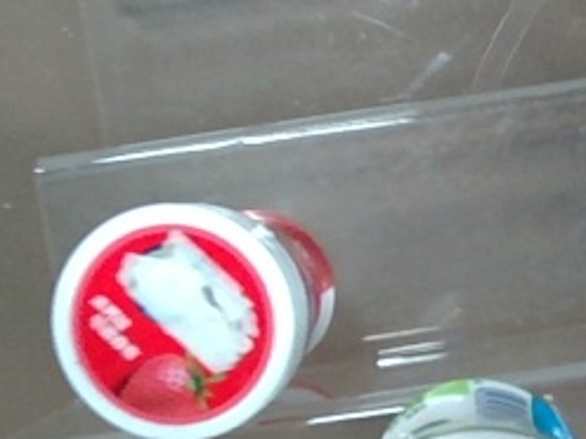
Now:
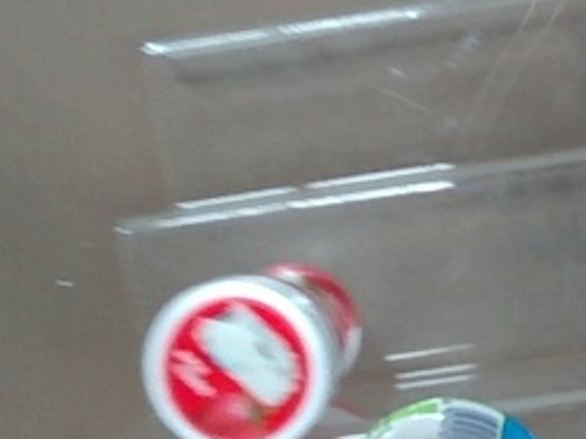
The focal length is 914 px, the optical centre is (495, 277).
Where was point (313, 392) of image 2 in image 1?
[274, 355]
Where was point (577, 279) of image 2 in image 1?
out of view
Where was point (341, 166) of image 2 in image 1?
[312, 111]
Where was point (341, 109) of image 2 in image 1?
[313, 44]
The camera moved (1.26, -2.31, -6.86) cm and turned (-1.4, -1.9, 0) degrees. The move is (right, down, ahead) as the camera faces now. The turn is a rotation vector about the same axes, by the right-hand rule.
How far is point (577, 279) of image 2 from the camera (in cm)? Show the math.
In image 1: out of view, so can't triangulate
Depth by eye ~ 36.5 cm
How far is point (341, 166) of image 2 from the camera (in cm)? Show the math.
In image 1: (312, 111)
Lens distortion: small
Without the rotation = (312, 111) rotated by (1.4, 1.9, 0) degrees = (343, 89)
Disparity in y = 89 - 166 = -77 px
Pixels from centre = 89 - 277 = -188 px
Depth = (focal length * move down - pixels from centre * move ahead) / disparity = (914 * (-2.31) - (-188) * (-6.86)) / (-77) = (-2111.34 - 1289.68) / (-77) = -3401.02 / (-77) = 44.2 cm
